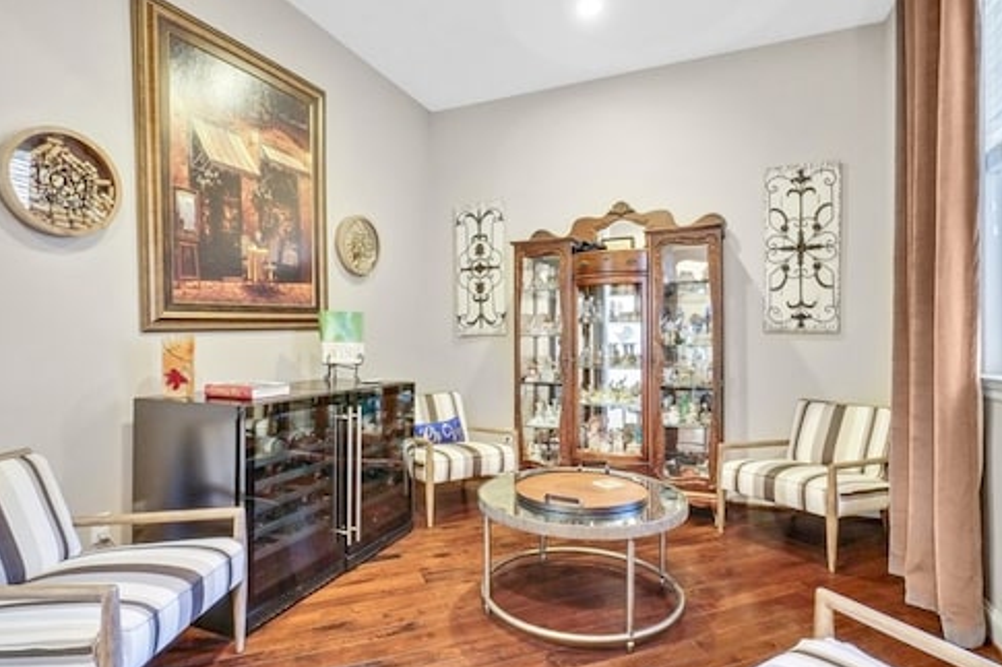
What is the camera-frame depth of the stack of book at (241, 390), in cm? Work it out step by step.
Edge pixels: (203, 392), (290, 392)
Real size parallel to the image plane ≈ 37.0 cm
Size in the image = 290 − 203 = 87 px
Focal length ≈ 570 px
Depth = focal length × real size ÷ size in the image = 570 × 37.0 ÷ 87 = 242.4 cm
